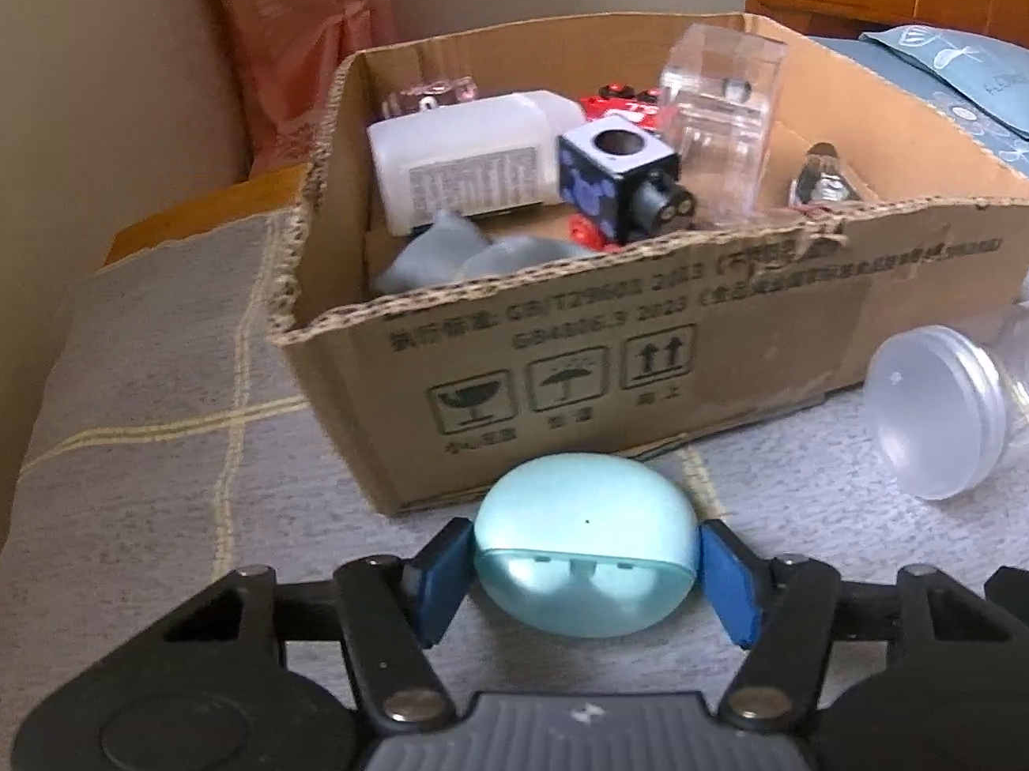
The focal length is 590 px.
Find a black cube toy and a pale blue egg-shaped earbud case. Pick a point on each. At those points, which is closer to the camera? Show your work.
Black cube toy: pixel (617, 182), depth ≈ 17.5 cm
Pale blue egg-shaped earbud case: pixel (586, 549), depth ≈ 13.0 cm
Comparison: 13.0 < 17.5
Closer to the camera: pale blue egg-shaped earbud case
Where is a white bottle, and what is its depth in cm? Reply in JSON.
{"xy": [467, 158], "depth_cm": 20.2}
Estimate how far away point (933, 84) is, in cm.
78.5
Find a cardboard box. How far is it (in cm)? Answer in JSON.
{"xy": [562, 351], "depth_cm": 13.7}
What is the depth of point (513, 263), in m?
0.142
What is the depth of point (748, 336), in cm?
15.4
